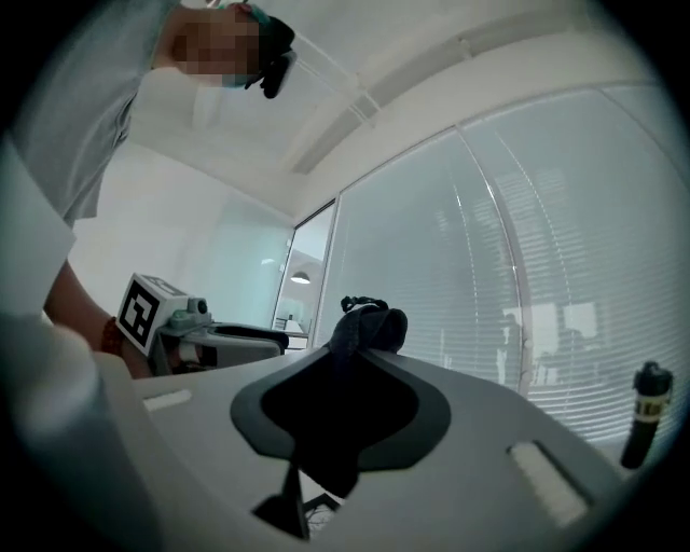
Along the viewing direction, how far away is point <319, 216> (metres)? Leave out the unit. 1.80
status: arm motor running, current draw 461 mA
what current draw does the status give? the status gives a current draw of 461 mA.
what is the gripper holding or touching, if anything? looks like a dark, bundled object
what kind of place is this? it's an indoor room with white walls and glass panels with blinds, like an office.
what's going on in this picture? a fisheye view past a grey gripper shows a dark bundled object near its jaws, with a person in a grey top on the left holding a device with a black and white marker on it.
